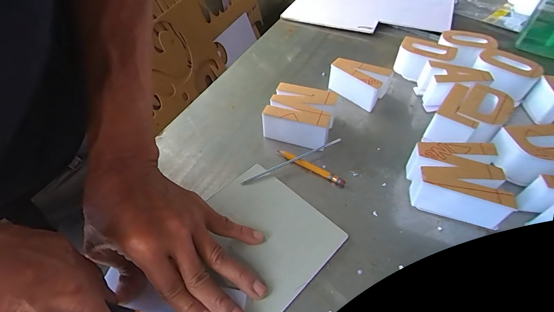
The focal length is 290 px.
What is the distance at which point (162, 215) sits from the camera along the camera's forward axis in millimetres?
228

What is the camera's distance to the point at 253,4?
1.798 meters

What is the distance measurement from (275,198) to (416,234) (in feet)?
0.502

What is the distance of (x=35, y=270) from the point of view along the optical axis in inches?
6.72

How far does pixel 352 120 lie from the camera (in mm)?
418

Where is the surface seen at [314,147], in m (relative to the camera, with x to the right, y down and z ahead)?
(0.047, -0.011, 0.372)

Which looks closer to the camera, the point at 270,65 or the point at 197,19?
the point at 270,65

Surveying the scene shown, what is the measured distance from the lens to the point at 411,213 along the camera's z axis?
0.321m

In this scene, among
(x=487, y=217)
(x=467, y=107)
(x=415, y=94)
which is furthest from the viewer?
(x=415, y=94)

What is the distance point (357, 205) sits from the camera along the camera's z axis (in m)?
0.325

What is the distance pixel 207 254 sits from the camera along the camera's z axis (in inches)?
9.93

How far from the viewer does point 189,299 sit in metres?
0.237

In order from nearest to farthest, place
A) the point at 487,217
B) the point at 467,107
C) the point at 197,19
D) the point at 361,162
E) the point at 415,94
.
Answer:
the point at 487,217 < the point at 361,162 < the point at 467,107 < the point at 415,94 < the point at 197,19

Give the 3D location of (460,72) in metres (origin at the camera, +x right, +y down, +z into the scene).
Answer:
(0.265, -0.120, 0.420)

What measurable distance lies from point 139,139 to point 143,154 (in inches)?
0.53

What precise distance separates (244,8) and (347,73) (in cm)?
151.5

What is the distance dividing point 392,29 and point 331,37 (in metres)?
0.140

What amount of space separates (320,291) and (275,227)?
7.5cm

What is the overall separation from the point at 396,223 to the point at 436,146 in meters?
0.097

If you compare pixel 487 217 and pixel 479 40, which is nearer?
pixel 487 217

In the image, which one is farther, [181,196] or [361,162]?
[361,162]

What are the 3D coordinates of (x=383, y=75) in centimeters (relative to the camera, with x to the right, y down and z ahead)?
(15.4, -11.7, 42.0)

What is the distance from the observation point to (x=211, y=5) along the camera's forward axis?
56.05 inches
